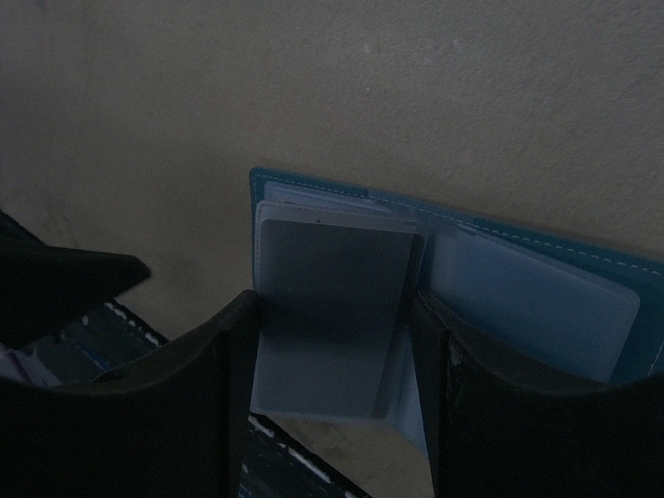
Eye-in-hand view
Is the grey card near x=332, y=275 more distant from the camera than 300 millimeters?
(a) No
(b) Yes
a
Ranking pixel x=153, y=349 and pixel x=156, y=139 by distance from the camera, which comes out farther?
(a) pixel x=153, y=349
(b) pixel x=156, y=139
a
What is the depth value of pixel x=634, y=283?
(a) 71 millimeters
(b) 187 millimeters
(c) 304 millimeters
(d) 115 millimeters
d
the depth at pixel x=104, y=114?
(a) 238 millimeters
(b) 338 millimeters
a
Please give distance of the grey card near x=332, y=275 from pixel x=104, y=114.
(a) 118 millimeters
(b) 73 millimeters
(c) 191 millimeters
c
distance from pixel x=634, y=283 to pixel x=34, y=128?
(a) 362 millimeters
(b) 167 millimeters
a
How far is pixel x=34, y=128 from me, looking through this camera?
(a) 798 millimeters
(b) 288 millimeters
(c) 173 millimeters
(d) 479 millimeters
b
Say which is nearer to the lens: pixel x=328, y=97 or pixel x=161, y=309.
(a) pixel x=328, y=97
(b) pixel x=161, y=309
a
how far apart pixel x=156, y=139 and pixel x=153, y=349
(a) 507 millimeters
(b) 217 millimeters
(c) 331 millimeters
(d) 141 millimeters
d
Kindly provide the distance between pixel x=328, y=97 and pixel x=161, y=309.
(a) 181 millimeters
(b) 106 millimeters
a
